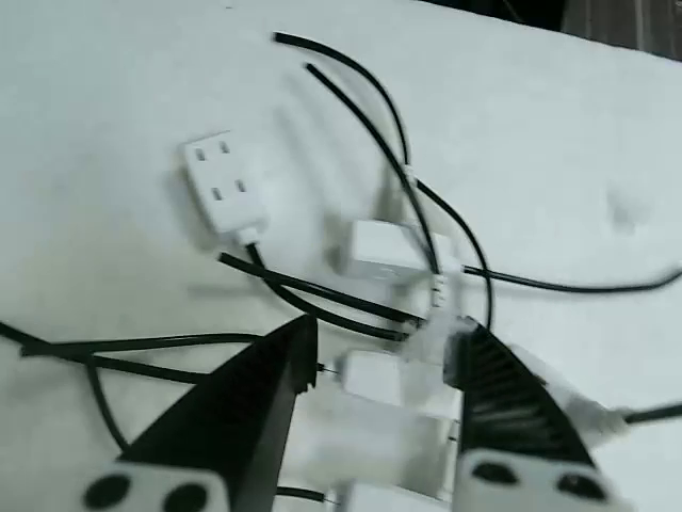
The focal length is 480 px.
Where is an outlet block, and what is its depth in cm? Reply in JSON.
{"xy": [218, 185], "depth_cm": 22.1}
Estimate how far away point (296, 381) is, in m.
0.12
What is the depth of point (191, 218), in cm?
23.5
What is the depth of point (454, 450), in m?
0.21
